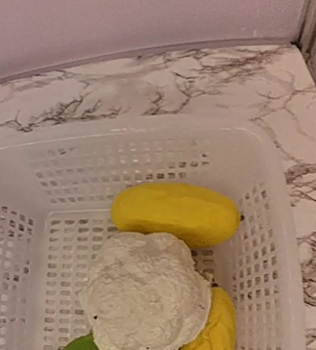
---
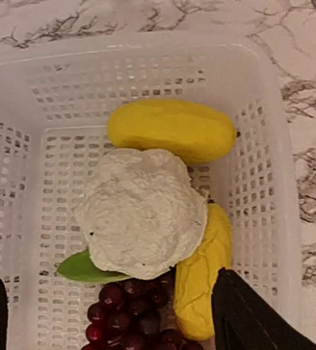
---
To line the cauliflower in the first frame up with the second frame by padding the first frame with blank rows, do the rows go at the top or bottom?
bottom

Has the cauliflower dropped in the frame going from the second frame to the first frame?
yes

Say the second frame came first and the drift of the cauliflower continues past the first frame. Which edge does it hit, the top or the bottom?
the bottom

